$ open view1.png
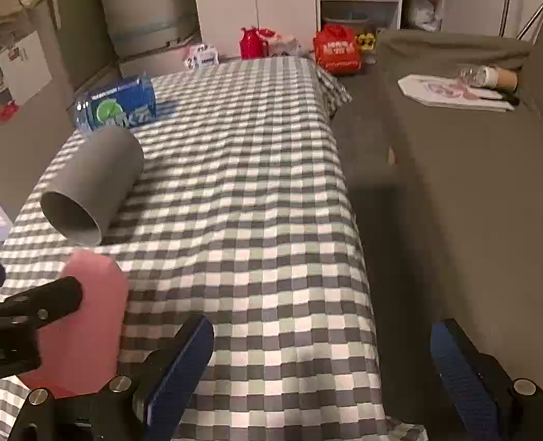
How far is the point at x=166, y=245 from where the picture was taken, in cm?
25.3

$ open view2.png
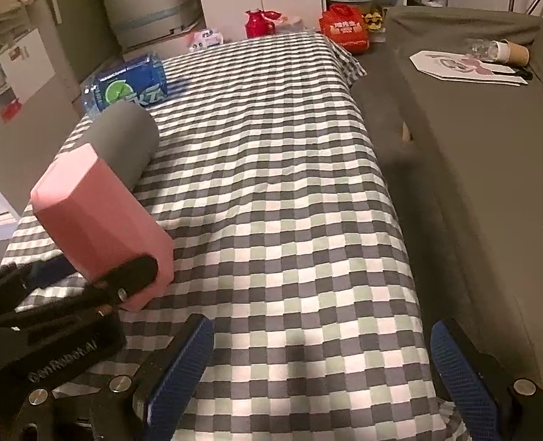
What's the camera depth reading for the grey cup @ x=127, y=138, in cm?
24.7

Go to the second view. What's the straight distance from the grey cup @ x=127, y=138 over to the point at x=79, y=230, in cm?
12.4

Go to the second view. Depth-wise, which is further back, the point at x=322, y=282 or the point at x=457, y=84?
point at x=457, y=84

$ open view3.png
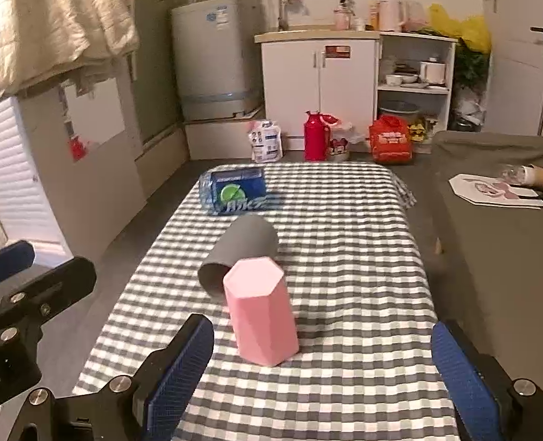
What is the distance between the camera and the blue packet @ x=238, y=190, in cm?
51.7

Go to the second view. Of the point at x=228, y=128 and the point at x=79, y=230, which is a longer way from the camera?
point at x=228, y=128

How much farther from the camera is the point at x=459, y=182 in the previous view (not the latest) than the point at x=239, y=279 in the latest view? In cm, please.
21.9

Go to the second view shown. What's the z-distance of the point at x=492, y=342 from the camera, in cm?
36.4

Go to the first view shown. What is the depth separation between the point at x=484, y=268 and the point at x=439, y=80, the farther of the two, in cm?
42.6

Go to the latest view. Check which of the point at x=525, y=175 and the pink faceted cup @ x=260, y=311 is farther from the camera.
point at x=525, y=175

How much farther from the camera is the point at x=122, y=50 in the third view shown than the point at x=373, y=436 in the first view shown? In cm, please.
90.8

